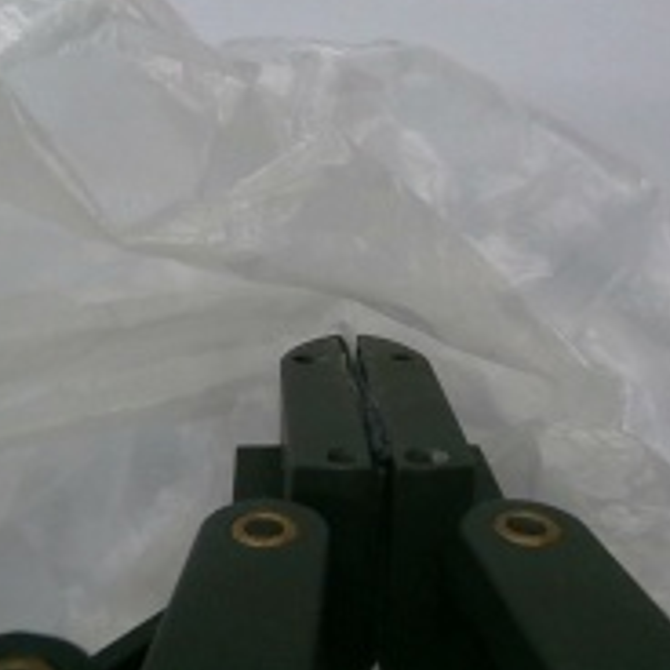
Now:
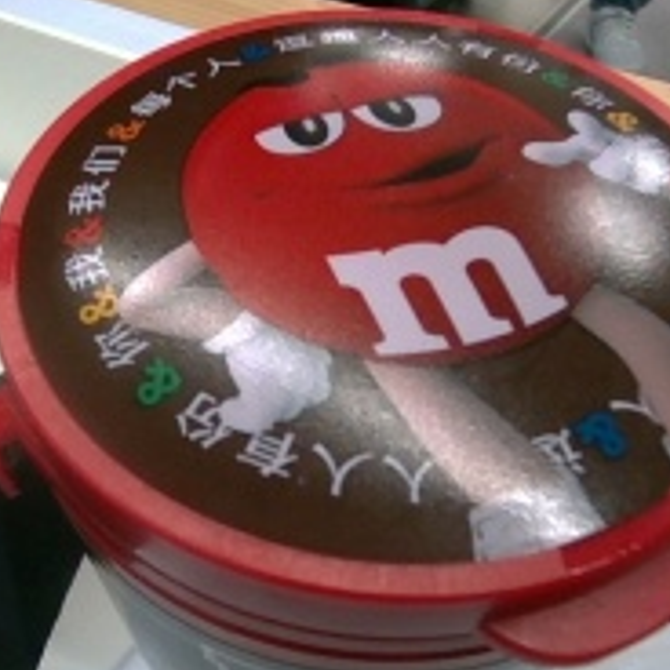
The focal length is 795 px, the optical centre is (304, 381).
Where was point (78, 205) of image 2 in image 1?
out of view
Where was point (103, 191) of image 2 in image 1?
out of view
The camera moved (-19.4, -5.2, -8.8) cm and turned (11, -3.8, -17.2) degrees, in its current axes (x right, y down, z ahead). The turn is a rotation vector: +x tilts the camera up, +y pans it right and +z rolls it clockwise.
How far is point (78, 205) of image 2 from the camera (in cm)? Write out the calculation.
In image 1: out of view, so can't triangulate
Depth ≈ 7.6 cm
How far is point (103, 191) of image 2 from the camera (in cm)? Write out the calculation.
In image 1: out of view, so can't triangulate
Depth ≈ 7.7 cm
